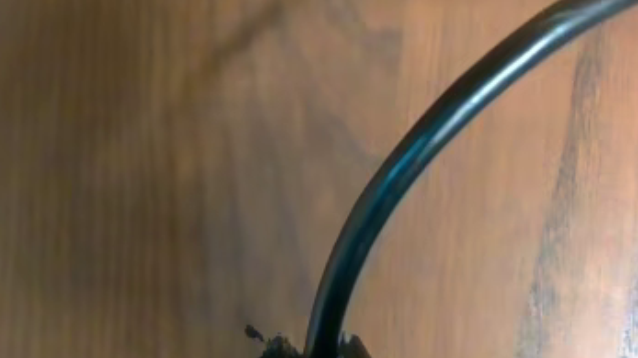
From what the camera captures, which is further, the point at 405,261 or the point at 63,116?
the point at 63,116

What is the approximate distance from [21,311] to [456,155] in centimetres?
14.2

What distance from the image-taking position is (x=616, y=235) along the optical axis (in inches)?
6.12

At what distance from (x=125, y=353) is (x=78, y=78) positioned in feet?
0.288

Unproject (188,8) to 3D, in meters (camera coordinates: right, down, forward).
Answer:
(-0.041, -0.053, 0.184)

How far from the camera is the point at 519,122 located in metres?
0.162

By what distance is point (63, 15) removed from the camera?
0.192m

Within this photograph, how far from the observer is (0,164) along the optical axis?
0.629 feet

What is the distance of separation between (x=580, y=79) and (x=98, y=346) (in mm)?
158

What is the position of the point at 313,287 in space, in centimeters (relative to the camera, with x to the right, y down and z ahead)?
(-0.2, 3.0, 16.8)

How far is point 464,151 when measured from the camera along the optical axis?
16.4 centimetres

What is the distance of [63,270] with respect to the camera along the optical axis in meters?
0.184

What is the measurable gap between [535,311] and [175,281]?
10.1 centimetres

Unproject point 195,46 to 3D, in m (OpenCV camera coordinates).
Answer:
(-0.038, -0.041, 0.182)

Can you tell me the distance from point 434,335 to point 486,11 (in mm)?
90

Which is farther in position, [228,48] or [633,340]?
[228,48]

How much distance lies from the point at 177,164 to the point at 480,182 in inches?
3.48

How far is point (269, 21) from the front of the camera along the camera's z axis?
17.9 cm

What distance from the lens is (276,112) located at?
17.5cm

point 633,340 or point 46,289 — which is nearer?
point 633,340

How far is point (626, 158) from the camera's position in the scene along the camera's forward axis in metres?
0.157
